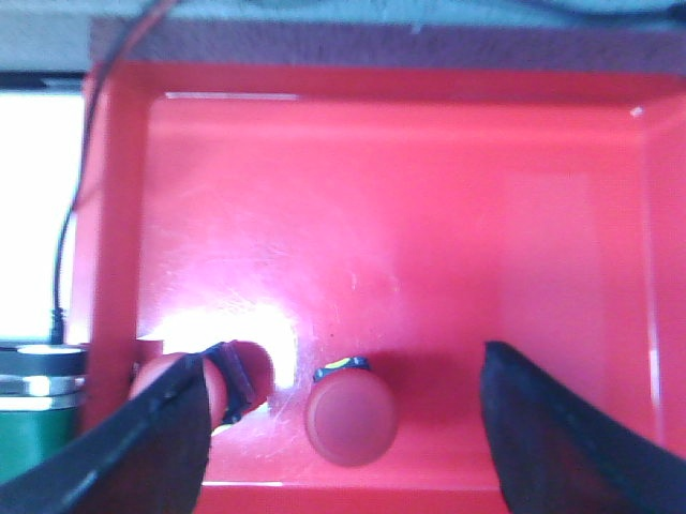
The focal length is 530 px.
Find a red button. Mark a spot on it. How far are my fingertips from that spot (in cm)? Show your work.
Where the fingertips would meet: pixel (353, 389), depth ≈ 11.7 cm
Red button: pixel (352, 417), depth ≈ 21.1 cm
Ahead = object depth − fingertip depth = 21.1 − 11.7 = 9.4 cm
Right of the fingertips ≈ 0.2 cm
Down from the fingertips ≈ 3.7 cm
Total distance = √(ahead² + right² + down²) = √(9.4² + 0.2² + 3.7²) = 10.1 cm
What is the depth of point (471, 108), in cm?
30.6
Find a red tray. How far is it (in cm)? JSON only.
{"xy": [429, 214], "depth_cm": 30.1}
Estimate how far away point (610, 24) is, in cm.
22.0
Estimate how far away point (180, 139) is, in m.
0.30
